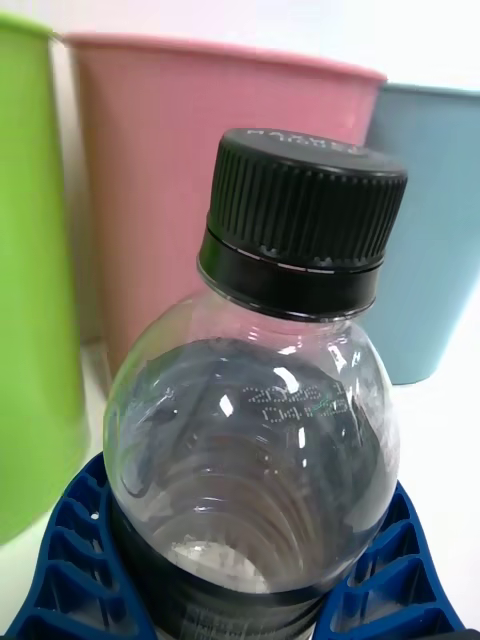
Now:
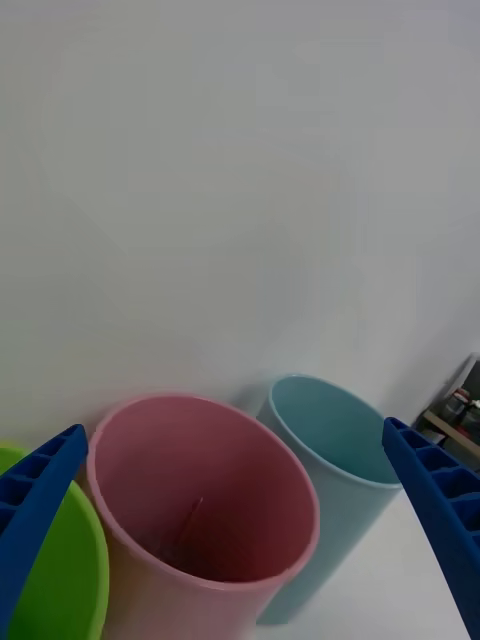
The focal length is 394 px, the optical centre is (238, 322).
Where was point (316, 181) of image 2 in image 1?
out of view
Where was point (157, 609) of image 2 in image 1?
[149, 134]
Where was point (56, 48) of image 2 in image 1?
out of view
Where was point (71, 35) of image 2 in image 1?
out of view
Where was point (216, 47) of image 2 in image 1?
out of view
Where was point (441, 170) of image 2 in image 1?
out of view
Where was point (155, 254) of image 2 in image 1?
out of view
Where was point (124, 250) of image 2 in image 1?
out of view
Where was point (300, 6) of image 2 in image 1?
out of view
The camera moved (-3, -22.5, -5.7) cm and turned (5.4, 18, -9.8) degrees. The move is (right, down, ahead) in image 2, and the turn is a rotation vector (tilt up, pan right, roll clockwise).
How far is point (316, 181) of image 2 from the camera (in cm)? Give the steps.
In image 1: out of view, so can't triangulate
Estimated depth ~ 35.0 cm
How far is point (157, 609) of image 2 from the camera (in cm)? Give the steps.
In image 1: (149, 134)
Lens distortion: small
Without the rotation = (149, 134) rotated by (-5.4, -18, 9.8) degrees = (47, 135)
Parallax in y = 135 - 609 = -474 px
Pixels from centre = 135 - 322 = -187 px
Depth = (focal length * move down - pixels from centre * move ahead) / parallax = (394 * (-22.5) - (-187) * (-5.7)) / (-474) = (-8865 - 1065.9) / (-474) = -9930.9 / (-474) = 21.0 cm
